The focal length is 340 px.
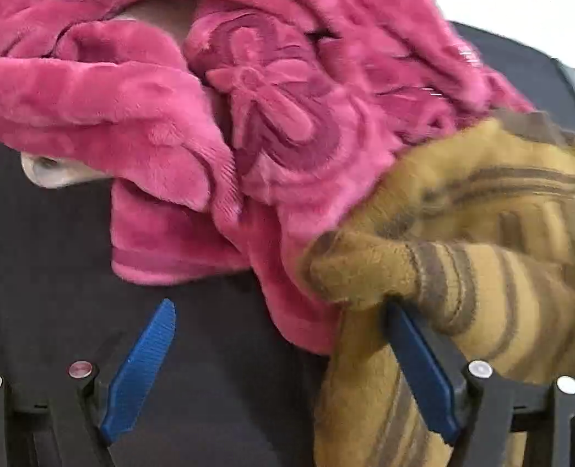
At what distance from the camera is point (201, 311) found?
0.221 meters

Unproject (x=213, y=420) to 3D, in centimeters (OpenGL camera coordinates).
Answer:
(-4.8, -12.4, -19.4)

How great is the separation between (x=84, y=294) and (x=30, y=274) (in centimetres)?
6.0

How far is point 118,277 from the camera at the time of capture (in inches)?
8.78

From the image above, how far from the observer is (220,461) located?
18.3cm

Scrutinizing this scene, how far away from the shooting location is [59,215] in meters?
0.236

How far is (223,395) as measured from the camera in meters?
0.201

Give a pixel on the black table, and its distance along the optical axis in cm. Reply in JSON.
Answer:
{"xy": [38, 303], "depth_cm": 21.0}

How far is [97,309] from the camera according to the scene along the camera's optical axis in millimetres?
214

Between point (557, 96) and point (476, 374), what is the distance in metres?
0.644

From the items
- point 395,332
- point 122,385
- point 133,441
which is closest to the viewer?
point 122,385

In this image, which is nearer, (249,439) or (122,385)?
(122,385)

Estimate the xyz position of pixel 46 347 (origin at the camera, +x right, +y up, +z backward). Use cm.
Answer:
(-18.2, -9.1, -19.7)

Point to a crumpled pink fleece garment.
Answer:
(231, 55)

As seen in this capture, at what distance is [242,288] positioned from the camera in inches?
9.05

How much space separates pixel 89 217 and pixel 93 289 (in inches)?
2.34

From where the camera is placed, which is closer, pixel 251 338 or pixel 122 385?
pixel 122 385

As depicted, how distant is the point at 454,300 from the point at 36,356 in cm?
27.4

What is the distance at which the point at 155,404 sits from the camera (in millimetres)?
194
